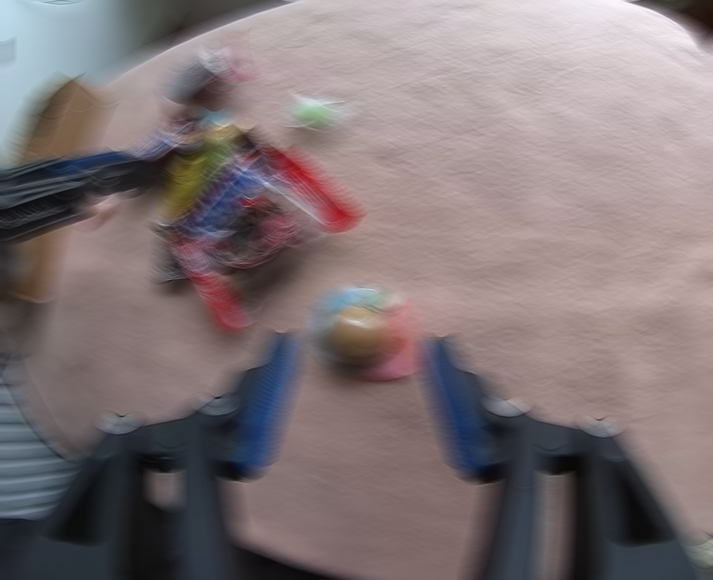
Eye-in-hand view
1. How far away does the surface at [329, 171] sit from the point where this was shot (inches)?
6.7 inches
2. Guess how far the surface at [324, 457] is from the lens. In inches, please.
5.9 inches
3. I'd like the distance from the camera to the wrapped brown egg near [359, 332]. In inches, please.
5.4 inches
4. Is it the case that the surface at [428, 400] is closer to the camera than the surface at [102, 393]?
Yes
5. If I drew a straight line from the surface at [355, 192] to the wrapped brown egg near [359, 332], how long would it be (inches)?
2.8 inches
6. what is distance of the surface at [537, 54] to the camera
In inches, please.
5.7 inches
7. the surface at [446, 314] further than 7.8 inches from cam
No
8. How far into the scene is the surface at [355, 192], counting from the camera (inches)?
6.5 inches
